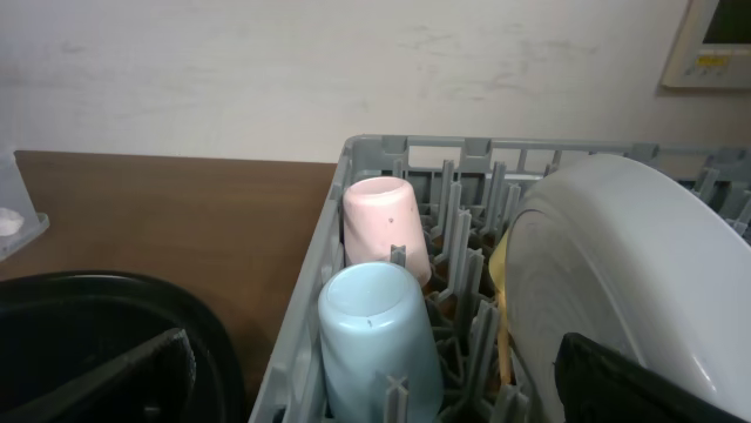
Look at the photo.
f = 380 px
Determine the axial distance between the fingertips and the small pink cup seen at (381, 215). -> Around 0.192 m
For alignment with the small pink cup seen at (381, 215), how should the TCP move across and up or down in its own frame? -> 0.006 m right, 0.053 m down
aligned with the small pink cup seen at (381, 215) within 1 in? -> No
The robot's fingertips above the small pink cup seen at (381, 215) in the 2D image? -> No
